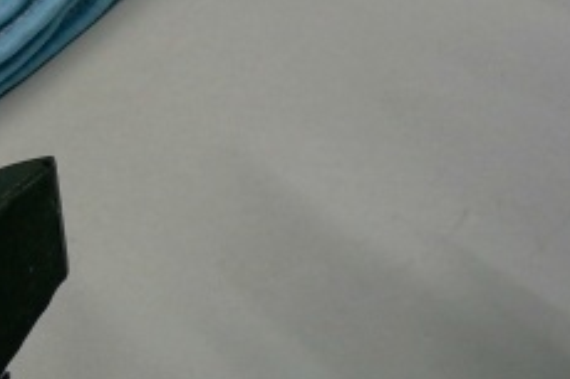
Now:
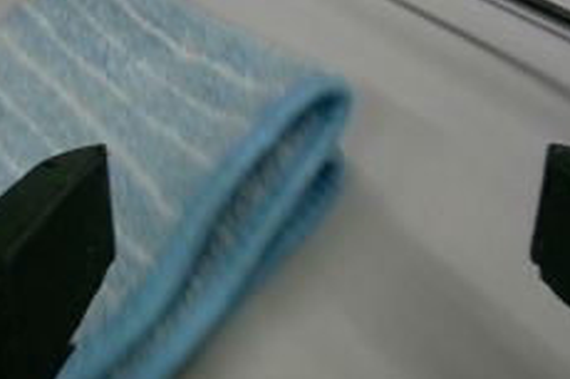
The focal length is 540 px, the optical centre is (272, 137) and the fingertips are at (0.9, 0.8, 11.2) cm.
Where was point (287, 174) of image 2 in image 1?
out of view
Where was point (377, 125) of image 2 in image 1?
out of view
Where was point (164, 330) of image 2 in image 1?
[23, 15]
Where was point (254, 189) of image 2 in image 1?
out of view
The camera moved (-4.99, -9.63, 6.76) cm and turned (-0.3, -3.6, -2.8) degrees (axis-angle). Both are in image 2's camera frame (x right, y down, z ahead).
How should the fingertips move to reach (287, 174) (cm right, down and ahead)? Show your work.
Match in image 1: out of view, so can't triangulate
Depth ≈ 14.1 cm
Right of the camera = (x - centre x) · depth / focal length = (287 - 272) · 14.1 / 540 = 0.4 cm
Down from the camera = (y - centre y) · depth / focal length = (174 - 137) · 14.1 / 540 = 1.0 cm
From the fingertips = (right, down, depth) - fingertips = (0.4, 1.0, 14.1) - (0.9, 0.8, 11.2) = (-0.5, 0.2, 2.9) cm
Between the fingers? no
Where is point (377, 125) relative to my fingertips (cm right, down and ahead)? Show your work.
Match in image 1: out of view, so can't triangulate
Depth ≈ 17.3 cm
Right of the camera = (x - centre x) · depth / focal length = (377 - 272) · 17.3 / 540 = 3.4 cm
Down from the camera = (y - centre y) · depth / focal length = (125 - 137) · 17.3 / 540 = -0.4 cm
From the fingertips = (right, down, depth) - fingertips = (3.4, -0.4, 17.3) - (0.9, 0.8, 11.2) = (2.5, -1.2, 6.1) cm
Between the fingers? no
